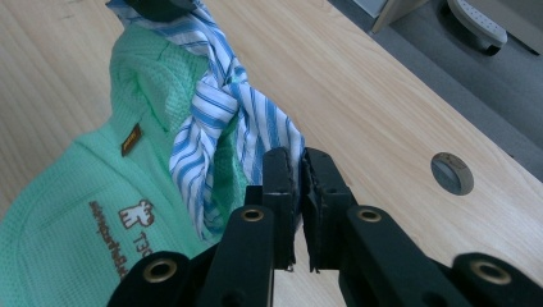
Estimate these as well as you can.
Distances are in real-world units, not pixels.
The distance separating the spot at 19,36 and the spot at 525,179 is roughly 53.5 centimeters.
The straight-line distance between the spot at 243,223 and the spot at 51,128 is 24.3 centimeters.
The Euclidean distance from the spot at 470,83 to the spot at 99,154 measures 137.1 centimeters.
